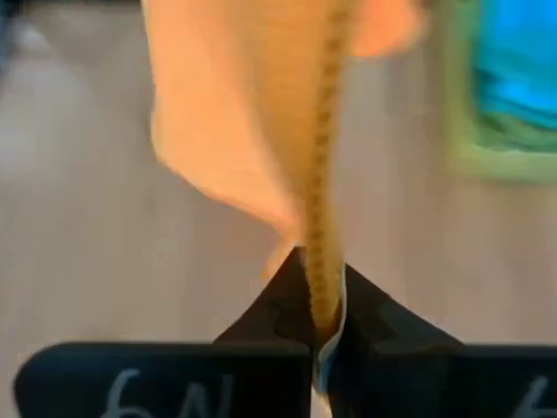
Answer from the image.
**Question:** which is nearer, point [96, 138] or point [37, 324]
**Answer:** point [37, 324]

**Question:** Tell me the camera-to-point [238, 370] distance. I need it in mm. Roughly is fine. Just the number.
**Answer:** 34

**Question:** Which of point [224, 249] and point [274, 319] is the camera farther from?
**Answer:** point [224, 249]

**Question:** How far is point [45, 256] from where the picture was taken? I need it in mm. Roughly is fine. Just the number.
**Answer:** 359

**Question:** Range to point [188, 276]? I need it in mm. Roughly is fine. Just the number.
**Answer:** 348

